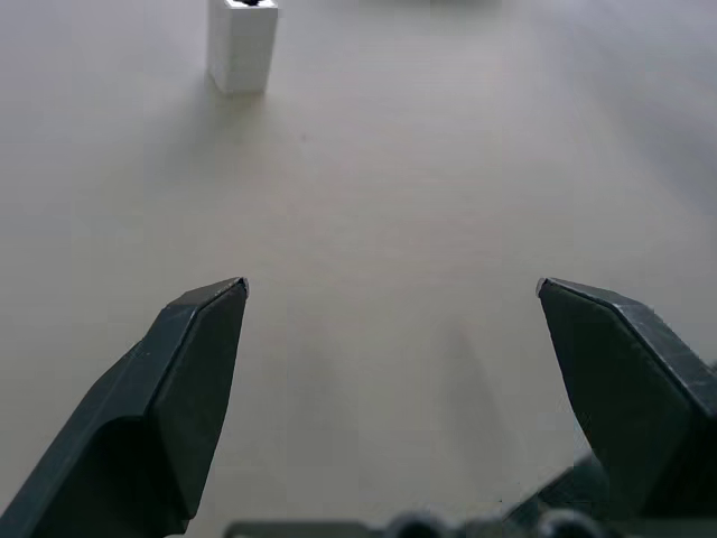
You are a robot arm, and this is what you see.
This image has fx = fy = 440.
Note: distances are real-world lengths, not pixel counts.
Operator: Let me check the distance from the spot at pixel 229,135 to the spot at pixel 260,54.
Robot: 39 mm
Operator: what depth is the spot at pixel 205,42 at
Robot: 183 mm
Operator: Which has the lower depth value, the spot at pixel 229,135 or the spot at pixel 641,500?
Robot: The spot at pixel 641,500
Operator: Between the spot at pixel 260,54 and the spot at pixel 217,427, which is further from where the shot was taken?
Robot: The spot at pixel 260,54
